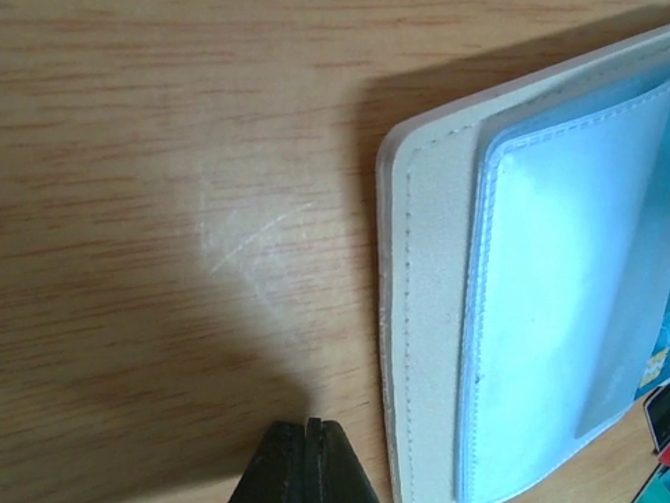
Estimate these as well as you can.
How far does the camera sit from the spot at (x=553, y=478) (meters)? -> Looks like 0.18 meters.
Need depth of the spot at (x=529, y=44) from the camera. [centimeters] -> The camera is 8 centimeters from the spot at (x=529, y=44).
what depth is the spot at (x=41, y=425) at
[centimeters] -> It's roughly 7 centimeters from the lens.
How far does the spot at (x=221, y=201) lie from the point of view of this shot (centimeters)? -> Maybe 7 centimeters.
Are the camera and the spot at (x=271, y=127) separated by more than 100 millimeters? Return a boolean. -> false
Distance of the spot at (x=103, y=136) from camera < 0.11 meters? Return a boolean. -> true
